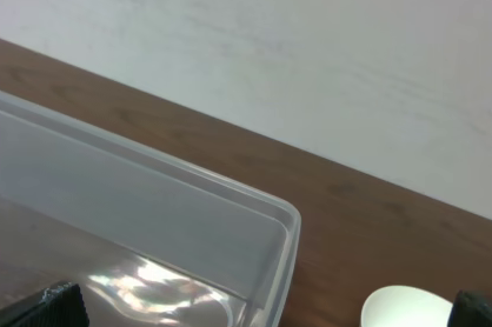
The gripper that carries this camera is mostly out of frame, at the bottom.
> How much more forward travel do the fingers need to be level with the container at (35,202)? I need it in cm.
About 23.4 cm
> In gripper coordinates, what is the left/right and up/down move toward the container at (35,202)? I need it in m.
0.208 m to the left and 0.094 m down
